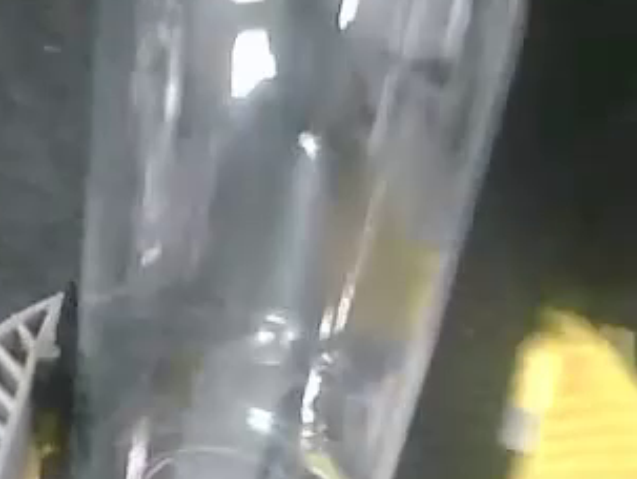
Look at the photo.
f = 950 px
The camera sees pixel (x=459, y=343) at a depth of 14.6 cm.
The photo places pixel (x=22, y=211) at a depth of 14.7 cm.
Pixel (x=499, y=311) has a depth from the camera of 14.3 cm.
Pixel (x=80, y=36) lies at roughly 13.4 cm from the camera.
From where the picture was taken, pixel (x=47, y=150) is about 14.2 cm away.
As far as I can tell, pixel (x=520, y=169) is 13.4 cm from the camera.
The camera is separated from pixel (x=87, y=26) by 13.3 cm.
